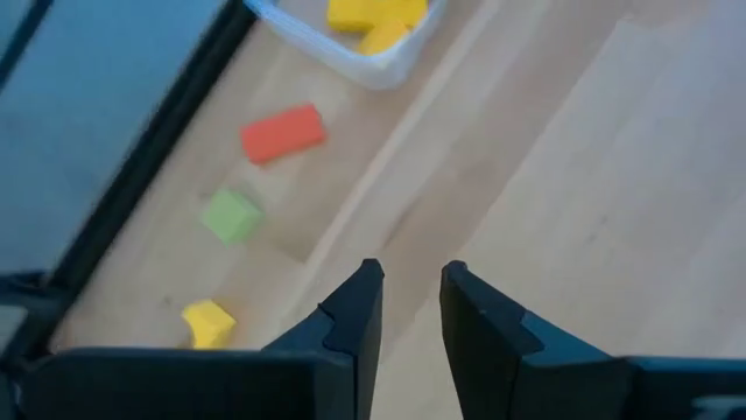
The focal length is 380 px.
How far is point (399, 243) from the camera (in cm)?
29.1
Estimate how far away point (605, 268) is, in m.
0.273
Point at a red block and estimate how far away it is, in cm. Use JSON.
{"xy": [286, 133], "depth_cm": 29.5}
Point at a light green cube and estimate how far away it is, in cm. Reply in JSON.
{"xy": [231, 216], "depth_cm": 29.7}
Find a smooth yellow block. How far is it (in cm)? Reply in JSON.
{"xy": [211, 322], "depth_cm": 28.9}
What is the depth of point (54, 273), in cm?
30.4
